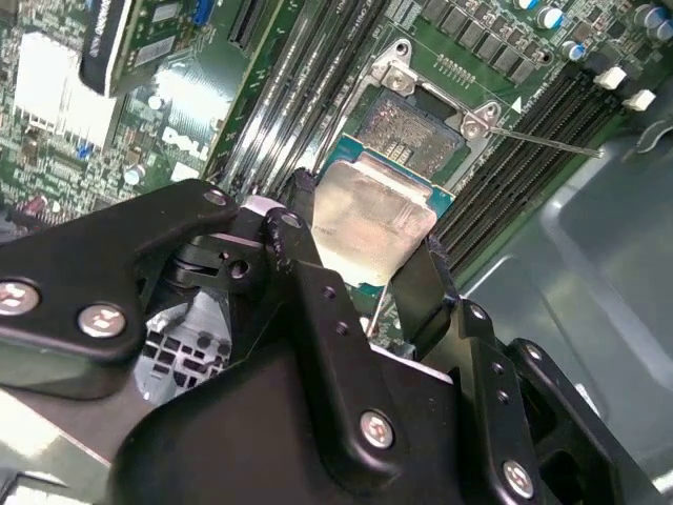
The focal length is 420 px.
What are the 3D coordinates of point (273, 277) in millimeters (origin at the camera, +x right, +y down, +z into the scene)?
(-14, 6, 97)

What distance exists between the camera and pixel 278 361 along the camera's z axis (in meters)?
0.073

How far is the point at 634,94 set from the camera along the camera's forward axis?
190 mm

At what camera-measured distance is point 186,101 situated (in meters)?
0.210

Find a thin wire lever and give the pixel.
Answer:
[547,142]

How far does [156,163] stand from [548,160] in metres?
0.213

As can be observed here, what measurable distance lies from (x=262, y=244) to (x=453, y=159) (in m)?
0.150

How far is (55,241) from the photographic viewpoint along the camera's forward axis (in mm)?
68

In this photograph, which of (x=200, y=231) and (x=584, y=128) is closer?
(x=200, y=231)

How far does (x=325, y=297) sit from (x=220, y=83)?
161 mm

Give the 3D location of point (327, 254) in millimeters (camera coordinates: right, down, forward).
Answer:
(-2, 1, 152)

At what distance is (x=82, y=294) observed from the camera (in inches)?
2.43

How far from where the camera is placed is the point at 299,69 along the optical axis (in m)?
0.199

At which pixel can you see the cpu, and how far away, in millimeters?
[373,221], 144 millimeters

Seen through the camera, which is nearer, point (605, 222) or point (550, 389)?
point (550, 389)

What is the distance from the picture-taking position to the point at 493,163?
0.223 m

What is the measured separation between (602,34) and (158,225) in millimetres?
213

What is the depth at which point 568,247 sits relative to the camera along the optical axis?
0.706 feet

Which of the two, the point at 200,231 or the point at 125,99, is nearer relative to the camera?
the point at 200,231
